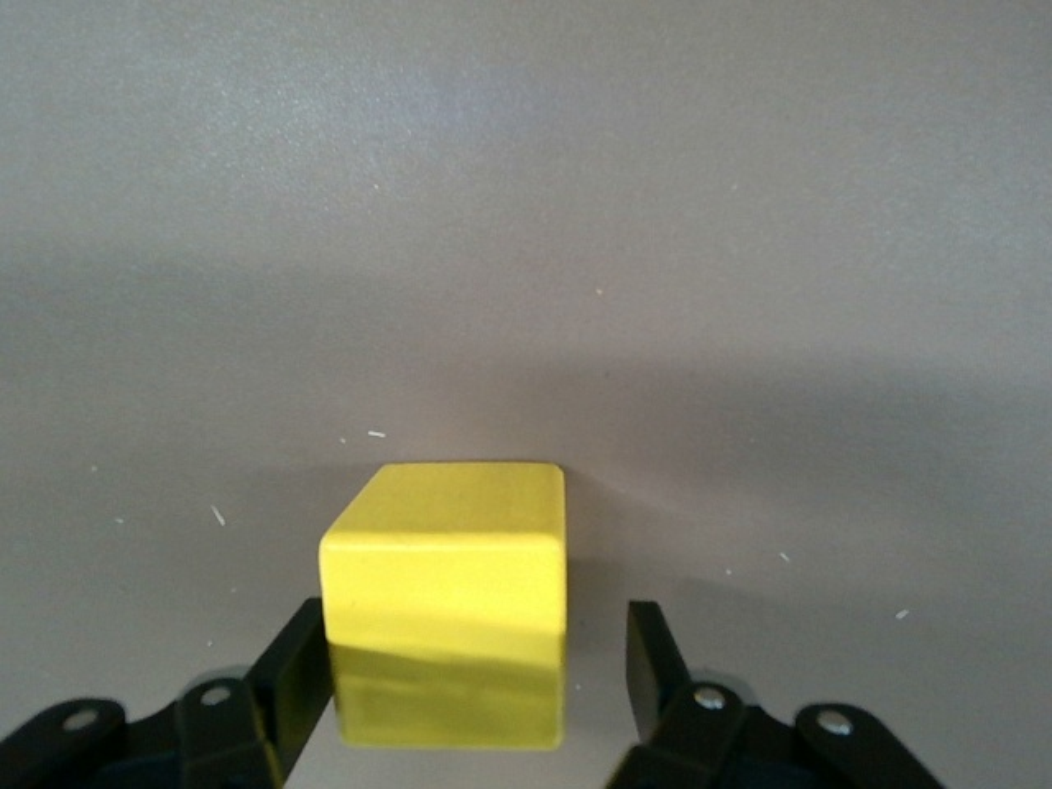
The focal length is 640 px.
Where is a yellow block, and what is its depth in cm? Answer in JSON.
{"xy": [444, 562], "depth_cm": 12.6}
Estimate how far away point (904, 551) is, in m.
0.169
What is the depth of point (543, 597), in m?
0.126
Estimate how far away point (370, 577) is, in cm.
12.7
